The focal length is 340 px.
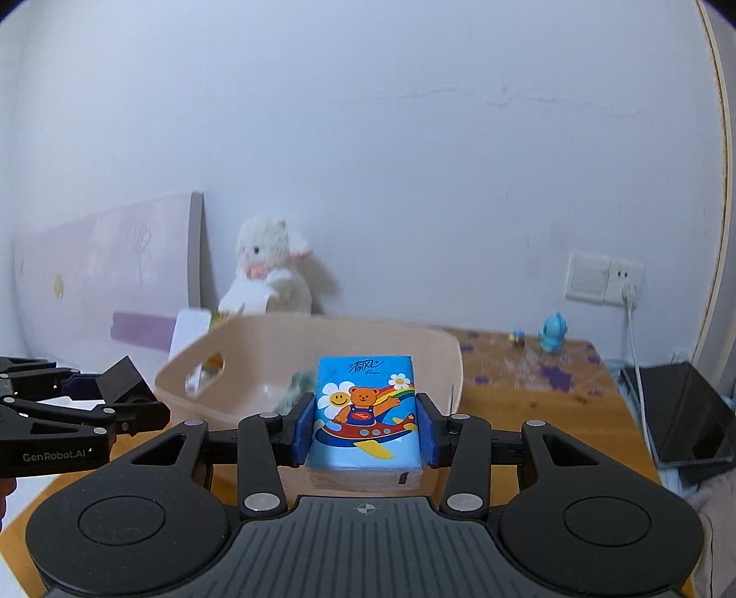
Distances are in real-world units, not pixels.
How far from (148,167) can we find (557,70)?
963 millimetres

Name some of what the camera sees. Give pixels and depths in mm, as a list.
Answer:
- wall socket (603,278): 547 mm
- blue figurine (552,331): 556 mm
- basket (400,341): 412 mm
- black box (122,377): 182 mm
- cartoon bear (366,410): 128 mm

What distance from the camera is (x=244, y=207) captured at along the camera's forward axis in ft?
2.25

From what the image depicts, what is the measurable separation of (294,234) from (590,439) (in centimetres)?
58.4

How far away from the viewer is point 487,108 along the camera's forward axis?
491 mm

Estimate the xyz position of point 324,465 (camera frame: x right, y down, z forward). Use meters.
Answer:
(-0.015, 0.049, 0.111)

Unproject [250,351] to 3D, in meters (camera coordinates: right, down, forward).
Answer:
(-0.163, 0.040, 0.459)

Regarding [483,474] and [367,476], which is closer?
[483,474]

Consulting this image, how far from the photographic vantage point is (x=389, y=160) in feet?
1.89

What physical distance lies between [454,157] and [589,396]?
461 millimetres

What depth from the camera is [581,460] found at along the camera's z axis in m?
0.07

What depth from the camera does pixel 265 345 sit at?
0.46m

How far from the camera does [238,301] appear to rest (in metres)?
0.55

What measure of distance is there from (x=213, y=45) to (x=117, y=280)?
2.176ft

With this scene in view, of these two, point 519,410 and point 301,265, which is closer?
point 519,410

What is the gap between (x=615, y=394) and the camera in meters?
0.44

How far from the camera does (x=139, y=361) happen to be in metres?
0.81

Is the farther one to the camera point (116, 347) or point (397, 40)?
point (116, 347)
